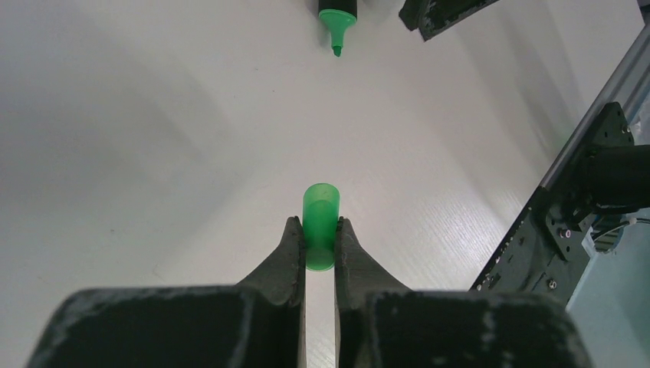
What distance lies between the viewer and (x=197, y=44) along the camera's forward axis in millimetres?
187

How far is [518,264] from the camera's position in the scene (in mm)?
316

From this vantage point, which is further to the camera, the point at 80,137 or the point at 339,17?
the point at 339,17

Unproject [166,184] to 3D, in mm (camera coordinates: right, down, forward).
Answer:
(-88, 0, 181)

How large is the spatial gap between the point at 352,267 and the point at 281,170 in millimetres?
130

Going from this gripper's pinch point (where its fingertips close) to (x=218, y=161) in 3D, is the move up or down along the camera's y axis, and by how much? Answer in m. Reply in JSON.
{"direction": "up", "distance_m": 0.032}

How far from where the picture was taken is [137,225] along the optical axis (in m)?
0.17

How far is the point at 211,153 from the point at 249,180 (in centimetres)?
2.7

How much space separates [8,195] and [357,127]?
195 millimetres

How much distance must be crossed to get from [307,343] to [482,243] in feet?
0.90

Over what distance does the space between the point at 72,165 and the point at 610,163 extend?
0.45m

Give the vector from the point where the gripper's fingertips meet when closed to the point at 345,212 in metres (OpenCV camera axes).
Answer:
(0.015, 0.002, 0.082)

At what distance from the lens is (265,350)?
0.135 ft

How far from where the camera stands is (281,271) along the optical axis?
0.09 m

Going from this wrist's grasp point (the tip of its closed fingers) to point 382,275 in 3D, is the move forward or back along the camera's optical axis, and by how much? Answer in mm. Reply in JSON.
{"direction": "back", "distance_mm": 66}

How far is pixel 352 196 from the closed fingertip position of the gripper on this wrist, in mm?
88

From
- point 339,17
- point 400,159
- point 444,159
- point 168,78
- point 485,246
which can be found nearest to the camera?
point 168,78

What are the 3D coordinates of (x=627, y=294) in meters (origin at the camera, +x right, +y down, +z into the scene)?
(0.382, 0.138, 0.414)

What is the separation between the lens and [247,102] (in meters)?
0.20

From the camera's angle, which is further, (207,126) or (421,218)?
(421,218)

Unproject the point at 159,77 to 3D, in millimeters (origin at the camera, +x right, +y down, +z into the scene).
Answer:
(-92, -59, 179)

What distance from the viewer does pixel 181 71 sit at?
18.4 centimetres

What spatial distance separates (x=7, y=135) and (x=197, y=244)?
0.10 metres

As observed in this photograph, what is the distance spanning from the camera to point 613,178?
0.33 metres

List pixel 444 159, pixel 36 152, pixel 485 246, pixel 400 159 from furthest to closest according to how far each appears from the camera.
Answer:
pixel 485 246, pixel 444 159, pixel 400 159, pixel 36 152

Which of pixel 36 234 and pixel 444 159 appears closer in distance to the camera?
pixel 36 234

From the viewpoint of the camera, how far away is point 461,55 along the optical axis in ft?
0.93
